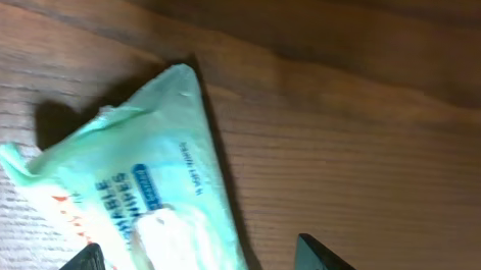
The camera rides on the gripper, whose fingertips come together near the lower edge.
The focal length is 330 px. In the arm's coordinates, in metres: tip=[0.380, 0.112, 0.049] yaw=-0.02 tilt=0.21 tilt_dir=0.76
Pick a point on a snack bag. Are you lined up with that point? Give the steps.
Snack bag: at (124, 183)
Where the gripper would land: (182, 228)
Error right in the image ≈ -0.019 m
Error up in the image ≈ 0.019 m
Image right, in the arm's axes = (cos(yaw), sin(yaw)) = (cos(-0.02), sin(-0.02)) = (1.000, -0.020)
Image up, in the arm's axes = (-sin(yaw), cos(yaw)) = (0.020, 1.000)
Move = error right × image right + error up × image up = -0.019 × (1.000, -0.020) + 0.019 × (0.020, 1.000) = (-0.019, 0.019) m
New position = tip + move = (0.380, 0.112) + (-0.019, 0.019) = (0.361, 0.131) m
Length of the move = √((-0.019)² + 0.019²) = 0.027 m
Lined up (within 0.02 m)? 0.027 ≥ 0.02, so no
